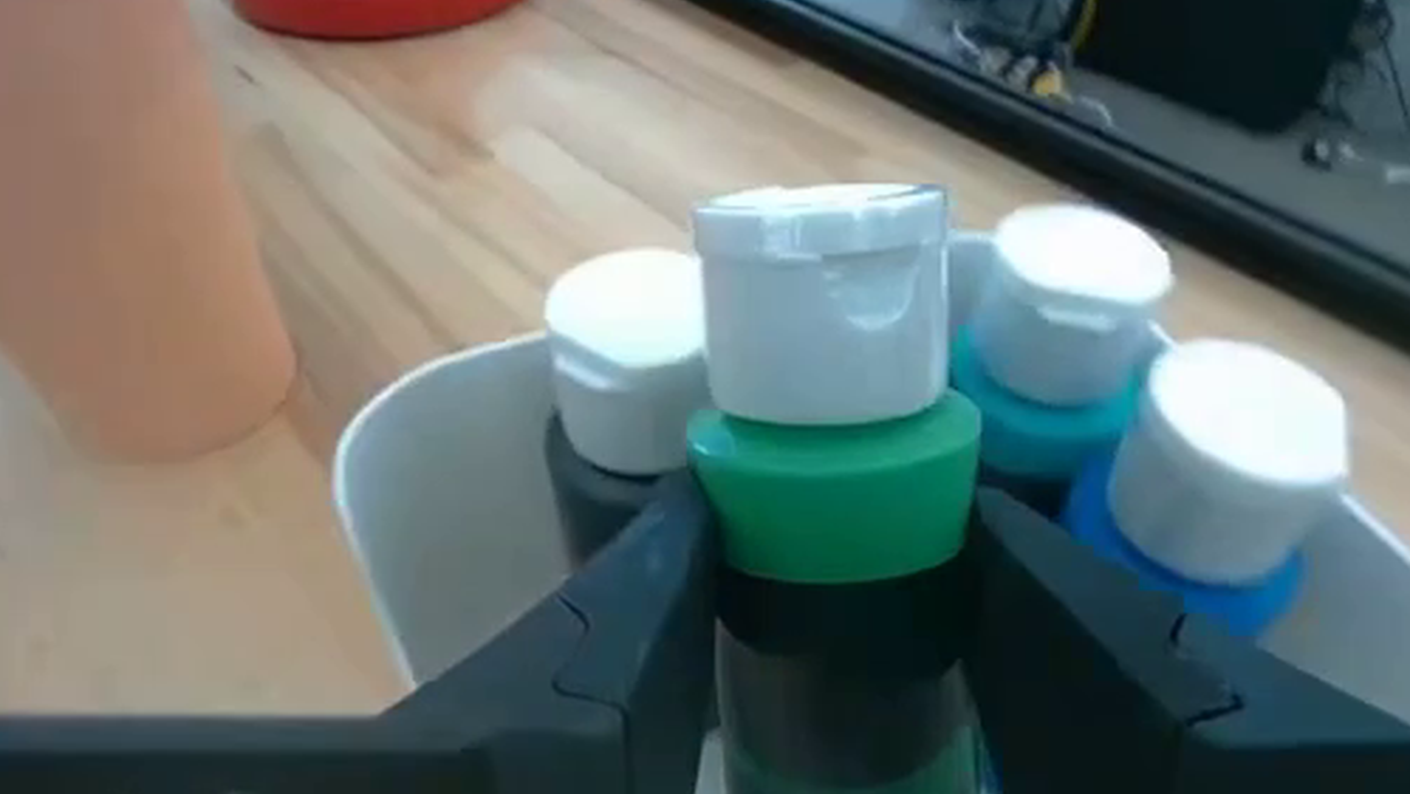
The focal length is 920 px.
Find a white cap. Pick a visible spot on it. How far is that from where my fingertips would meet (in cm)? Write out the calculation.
Where the fingertips would meet: at (858, 581), depth ≈ 10.9 cm
White cap: at (623, 306), depth ≈ 12.9 cm
Ahead = object depth - fingertip depth = 12.9 - 10.9 = 2.0 cm
Right of the fingertips ≈ -3.1 cm
Down from the fingertips ≈ -3.5 cm
Distance = √(ahead² + right² + down²) = √(2.0² + (-3.1)² + (-3.5)²) = 5.1 cm
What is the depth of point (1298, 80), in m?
2.052
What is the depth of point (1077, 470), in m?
0.147
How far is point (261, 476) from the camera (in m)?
0.239
